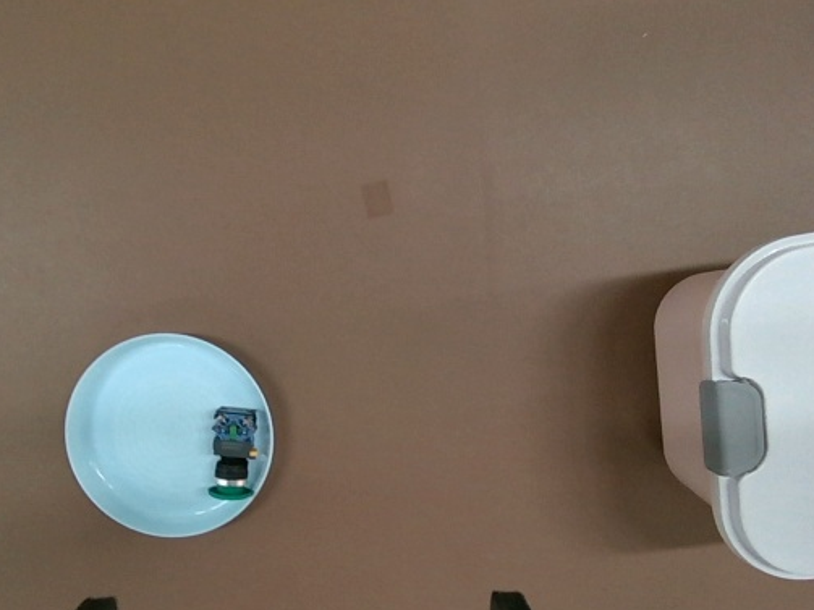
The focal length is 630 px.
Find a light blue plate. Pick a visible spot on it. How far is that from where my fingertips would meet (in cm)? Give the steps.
Where the fingertips would meet: at (308, 604), depth ≈ 16.4 cm
Light blue plate: at (146, 400), depth ≈ 56.6 cm
Ahead = object depth − fingertip depth = 56.6 − 16.4 = 40.2 cm
Right of the fingertips ≈ -17.2 cm
Down from the fingertips ≈ -3.3 cm
Straight-line distance = √(ahead² + right² + down²) = √(40.2² + (-17.2)² + (-3.3)²) = 43.8 cm
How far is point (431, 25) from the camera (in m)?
0.525
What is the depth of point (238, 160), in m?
0.540
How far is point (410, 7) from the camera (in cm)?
52.3
